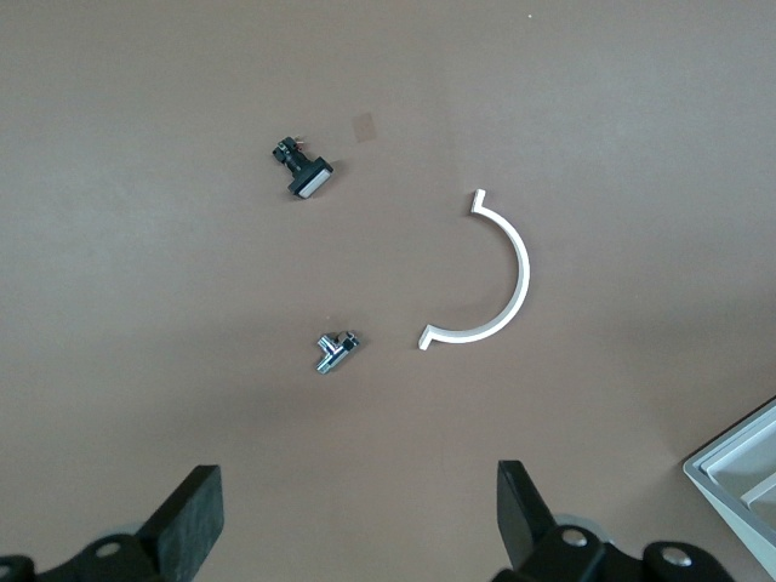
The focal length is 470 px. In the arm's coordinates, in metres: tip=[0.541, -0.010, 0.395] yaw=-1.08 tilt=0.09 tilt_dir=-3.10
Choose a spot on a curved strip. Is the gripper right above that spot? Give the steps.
Curved strip: pixel (432, 332)
Where the gripper would land: (396, 290)
Error right in the image: about 0.041 m
Error up in the image: about -0.049 m
Image right, in the arm's axes = (cos(yaw), sin(yaw)) = (cos(-1.08), sin(-1.08)) = (0.471, -0.882)
Image up, in the arm's axes = (-sin(yaw), cos(yaw)) = (0.882, 0.471)
Move = error right * image right + error up * image up = 0.041 * (0.471, -0.882) + (-0.049) * (0.882, 0.471) = (-0.024, -0.059) m
Target = tip + move = (0.541, -0.010) + (-0.024, -0.059) = (0.517, -0.069) m
Length of the move = sqrt((-0.024)^2 + (-0.059)^2) = 0.064 m
Lined up (within 0.02 m)? 0.064 >= 0.02, so no
